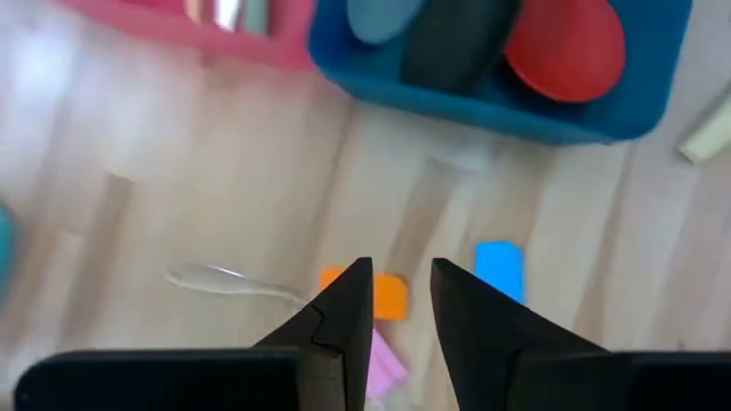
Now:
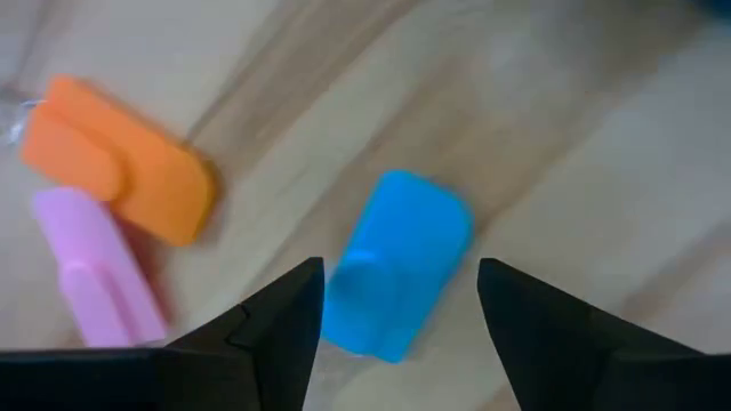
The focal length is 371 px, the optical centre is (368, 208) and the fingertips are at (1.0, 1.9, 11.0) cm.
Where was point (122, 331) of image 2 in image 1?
[385, 374]
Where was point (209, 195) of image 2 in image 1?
[405, 290]
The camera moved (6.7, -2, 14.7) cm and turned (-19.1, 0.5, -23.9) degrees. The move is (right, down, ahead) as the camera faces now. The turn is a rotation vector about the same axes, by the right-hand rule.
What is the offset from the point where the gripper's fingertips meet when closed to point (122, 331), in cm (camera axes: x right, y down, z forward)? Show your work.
Same point in image 1: (385, 374)
Lens distortion: small
Corrected for the turn = (385, 374) rotated by (19.1, -0.5, 23.9) degrees = (342, 237)
Disparity in x = 342 − 122 = 220 px
Pixels from centre = 342 − 368 = -26 px
Depth = (focal length × move right − pixels from centre × move ahead) ÷ disparity = (371 × 6.7 − (-26) × 14.7) ÷ 220 = (2485.7 − (-382.2)) ÷ 220 = 2867.9 ÷ 220 = 13.0 cm
Right of the camera = (x − centre x) × depth ÷ focal length = (122 − 368) × 13.0 ÷ 371 = -8.6 cm
Down from the camera = (y − centre y) × depth ÷ focal length = (331 − 208) × 13.0 ÷ 371 = 4.3 cm
Offset = (right, down, depth) − fingertips = (-8.6, 4.3, 13.0) − (1.0, 1.9, 11.0) = (-9.6, 2.4, 2.0) cm
Between the fingers? no
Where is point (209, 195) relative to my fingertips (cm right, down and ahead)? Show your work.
Same point in image 1: (405, 290)
Lens distortion: small
Corrected for the turn = (405, 290) rotated by (19.1, -0.5, 23.9) degrees = (391, 175)
Disparity in x = 391 − 209 = 182 px
Pixels from centre = 391 − 368 = 23 px
Depth = (focal length × move right − pixels from centre × move ahead) ÷ disparity = (371 × 6.7 − 23 × 14.7) ÷ 182 = (2485.7 − 338.1) ÷ 182 = 2147.6 ÷ 182 = 11.8 cm
Right of the camera = (x − centre x) × depth ÷ focal length = (209 − 368) × 11.8 ÷ 371 = -5.1 cm
Down from the camera = (y − centre y) × depth ÷ focal length = (195 − 208) × 11.8 ÷ 371 = -0.4 cm
Offset = (right, down, depth) − fingertips = (-5.1, -0.4, 11.8) − (1.0, 1.9, 11.0) = (-6.1, -2.3, 0.8) cm
Between the fingers? no
